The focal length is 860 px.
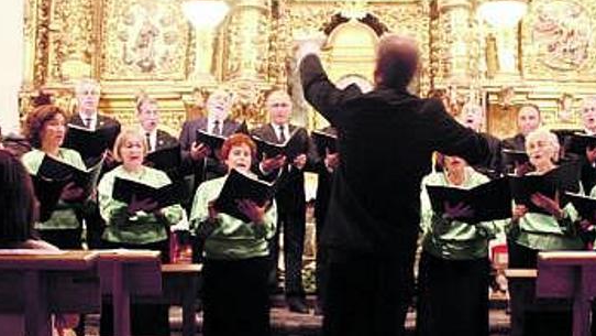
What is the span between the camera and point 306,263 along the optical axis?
27.4 feet

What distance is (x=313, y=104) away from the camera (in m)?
3.60

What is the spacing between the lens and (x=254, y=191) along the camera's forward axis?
4.98 m

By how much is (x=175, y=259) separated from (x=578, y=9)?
19.2 feet

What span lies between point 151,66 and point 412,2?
10.7 feet

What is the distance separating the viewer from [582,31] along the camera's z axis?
405 inches

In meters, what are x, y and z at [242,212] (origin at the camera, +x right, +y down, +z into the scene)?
(-0.33, 0.26, 5.09)

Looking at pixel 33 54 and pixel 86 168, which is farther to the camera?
pixel 33 54

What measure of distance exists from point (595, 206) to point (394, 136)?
172cm

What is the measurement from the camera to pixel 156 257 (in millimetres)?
3533

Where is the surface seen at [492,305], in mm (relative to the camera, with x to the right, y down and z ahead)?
(1629, 1153, 7118)

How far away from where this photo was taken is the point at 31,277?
8.39 feet

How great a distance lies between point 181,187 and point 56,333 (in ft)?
9.44

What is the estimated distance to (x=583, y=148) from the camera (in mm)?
5792

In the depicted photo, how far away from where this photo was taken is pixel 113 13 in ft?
35.2

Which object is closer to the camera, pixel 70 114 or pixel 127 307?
pixel 127 307

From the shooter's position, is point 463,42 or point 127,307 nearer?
point 127,307

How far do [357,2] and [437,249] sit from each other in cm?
563

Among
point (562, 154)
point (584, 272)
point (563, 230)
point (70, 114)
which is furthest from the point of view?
point (70, 114)

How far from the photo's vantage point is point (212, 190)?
5.43 m

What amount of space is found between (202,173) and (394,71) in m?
3.31

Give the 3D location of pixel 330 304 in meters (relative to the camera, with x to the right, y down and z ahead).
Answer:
(0.13, 0.55, 3.48)

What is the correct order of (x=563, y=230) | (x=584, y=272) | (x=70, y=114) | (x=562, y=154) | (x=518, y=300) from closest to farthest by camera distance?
(x=584, y=272), (x=518, y=300), (x=563, y=230), (x=562, y=154), (x=70, y=114)
